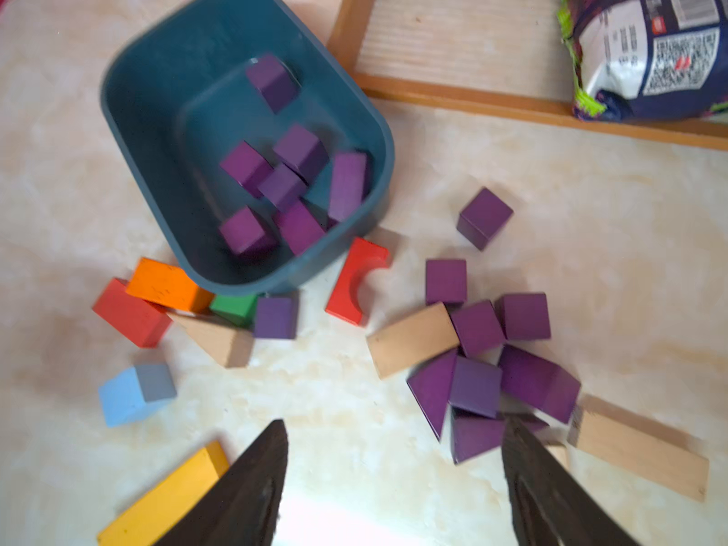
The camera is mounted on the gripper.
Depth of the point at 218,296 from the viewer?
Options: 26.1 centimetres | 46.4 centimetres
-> 26.1 centimetres
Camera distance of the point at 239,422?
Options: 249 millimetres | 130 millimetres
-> 249 millimetres
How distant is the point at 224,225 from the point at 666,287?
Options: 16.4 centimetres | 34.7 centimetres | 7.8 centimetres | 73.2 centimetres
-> 34.7 centimetres
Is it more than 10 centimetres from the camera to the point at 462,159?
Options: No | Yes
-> Yes
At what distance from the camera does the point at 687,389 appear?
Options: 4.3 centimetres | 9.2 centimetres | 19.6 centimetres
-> 19.6 centimetres
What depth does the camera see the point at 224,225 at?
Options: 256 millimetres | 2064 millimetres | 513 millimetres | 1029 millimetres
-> 256 millimetres
